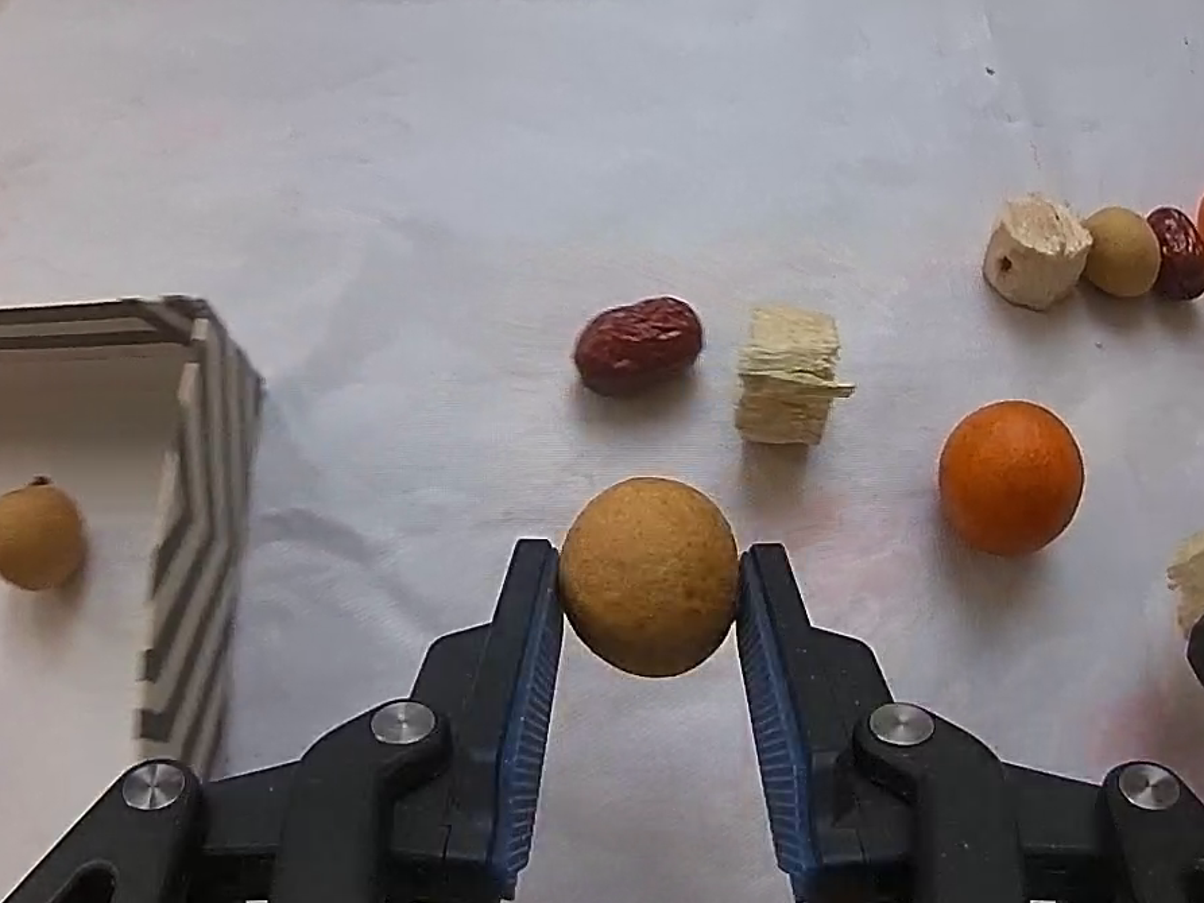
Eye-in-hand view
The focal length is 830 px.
Operator: If I want a cropped picture showing the tan round fruit at (651, 554) without the small yellow-brown fruit at (30, 530), should I cut from the right or left side?
Robot: left
Operator: Quick one: tapping the small yellow-brown fruit at (30, 530) to move it farther from the tan round fruit at (651, 554). left or right side, as seen in the image?
Robot: right
